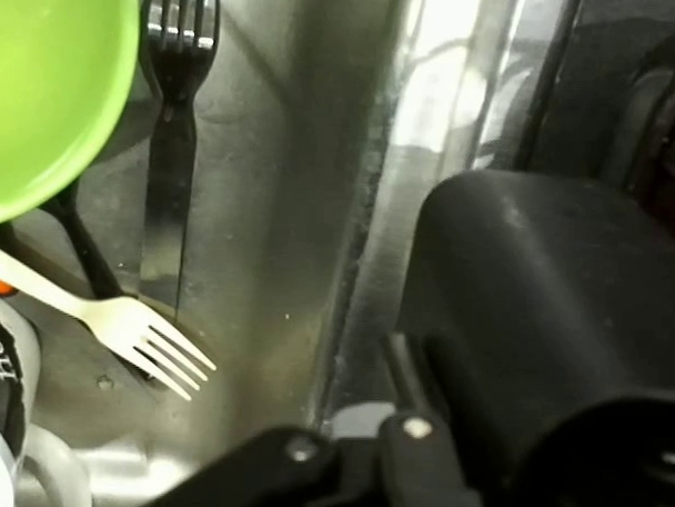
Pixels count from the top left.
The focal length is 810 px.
Checking: how far is the spot at pixel 108,247 from the spot at pixel 27,359, in meters? Just the number.
0.062
Checking: how far is the spot at pixel 450,88 from the spot at pixel 539,330, in meters? Just the number.
0.119
Checking: how far is the spot at pixel 616,327 from the spot at pixel 645,93, in meters? Just the number.
0.106
is the spot at pixel 450,88 further away than 0.11 metres from cam
(Y/N)
Y
If I'm looking through this camera, how far away is the spot at pixel 539,330, in meters? Just the number.
0.125
the spot at pixel 27,359 vs the spot at pixel 616,327, which is further away
spot at pixel 27,359
The spot at pixel 370,180 vs the spot at pixel 108,247: is the first one farther from the camera? (Y/N)
N
